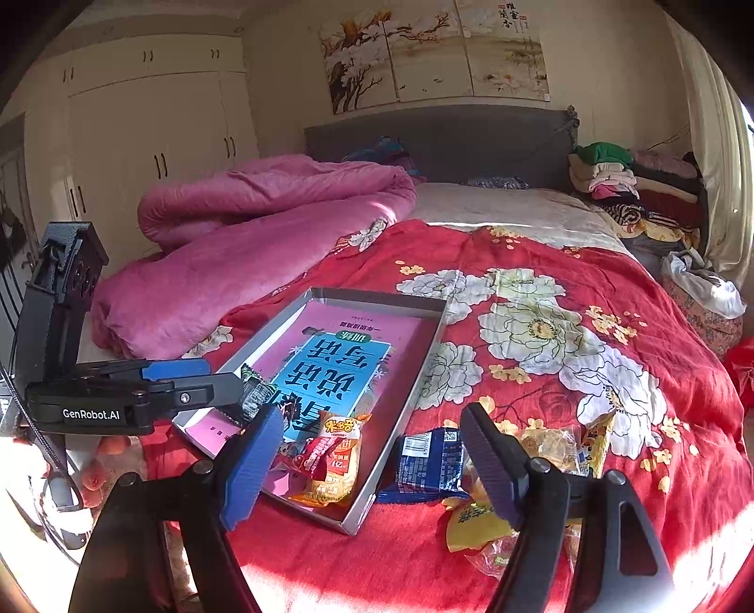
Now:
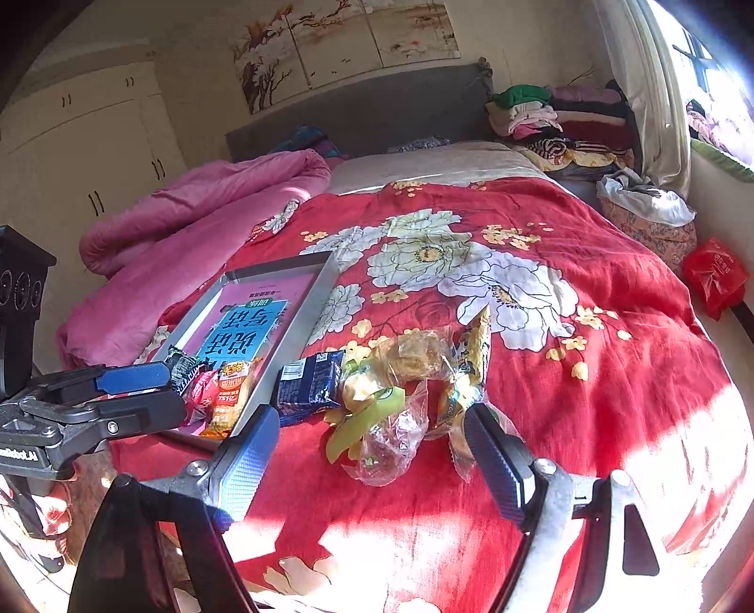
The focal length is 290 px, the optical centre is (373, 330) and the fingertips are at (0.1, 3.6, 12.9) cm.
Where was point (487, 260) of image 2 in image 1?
[601, 355]
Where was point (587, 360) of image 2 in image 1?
[670, 475]
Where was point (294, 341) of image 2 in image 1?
[410, 404]
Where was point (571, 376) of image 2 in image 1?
[658, 488]
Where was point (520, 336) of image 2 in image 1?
[624, 443]
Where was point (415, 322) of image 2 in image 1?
[540, 412]
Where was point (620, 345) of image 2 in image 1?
[691, 460]
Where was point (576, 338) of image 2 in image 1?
[663, 451]
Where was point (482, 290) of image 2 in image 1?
[598, 388]
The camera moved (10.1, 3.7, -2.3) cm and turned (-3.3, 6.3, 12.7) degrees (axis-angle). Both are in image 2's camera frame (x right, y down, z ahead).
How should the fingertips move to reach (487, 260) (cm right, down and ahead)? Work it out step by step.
Match in image 1: (601, 355)
Lens distortion: too large to triangulate
Depth by eye ~ 30.1 cm
Right of the camera ~ 12.7 cm
Down from the camera ~ -7.7 cm
From the fingertips = (right, down, depth) - fingertips = (12.7, -7.7, 30.1) - (0.1, 3.6, 12.9) = (12.6, -11.3, 17.2) cm
Is that point where the fingertips would close? no
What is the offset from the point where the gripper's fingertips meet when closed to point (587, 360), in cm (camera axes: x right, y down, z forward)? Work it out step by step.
Match in image 1: (670, 475)
Lens distortion: too large to triangulate
Depth by eye ~ 18.1 cm
Right of the camera ~ 16.7 cm
Down from the camera ~ 2.4 cm
From the fingertips = (right, down, depth) - fingertips = (16.7, 2.4, 18.1) - (0.1, 3.6, 12.9) = (16.6, -1.2, 5.2) cm
Is that point where the fingertips would close? no
